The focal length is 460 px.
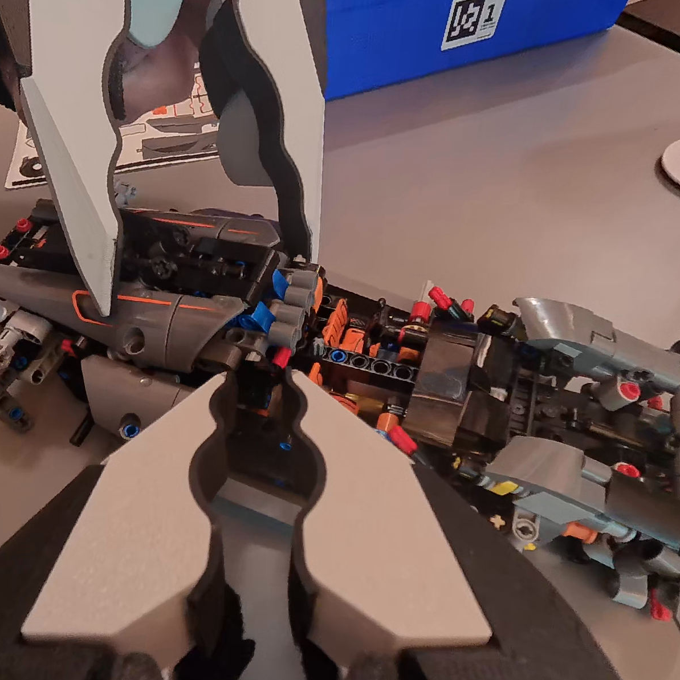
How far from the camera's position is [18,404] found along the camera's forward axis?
0.555 feet

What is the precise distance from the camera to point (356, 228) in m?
0.277

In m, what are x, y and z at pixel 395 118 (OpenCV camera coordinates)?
(0.031, -0.142, 0.350)

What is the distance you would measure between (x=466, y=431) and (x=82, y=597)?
123mm

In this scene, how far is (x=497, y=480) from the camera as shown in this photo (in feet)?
0.453

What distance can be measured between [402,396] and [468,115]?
0.251m

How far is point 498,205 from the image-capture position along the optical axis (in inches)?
11.63

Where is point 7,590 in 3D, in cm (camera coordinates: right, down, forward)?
(-4.9, 3.7, 5.5)

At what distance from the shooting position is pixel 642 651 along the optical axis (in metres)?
0.151

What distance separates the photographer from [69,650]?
1.95 inches

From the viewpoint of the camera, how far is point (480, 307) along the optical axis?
0.244 m

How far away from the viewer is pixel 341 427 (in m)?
0.105

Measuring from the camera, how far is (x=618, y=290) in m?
0.256

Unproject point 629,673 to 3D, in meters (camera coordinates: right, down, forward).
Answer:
(0.090, 0.106, 0.146)
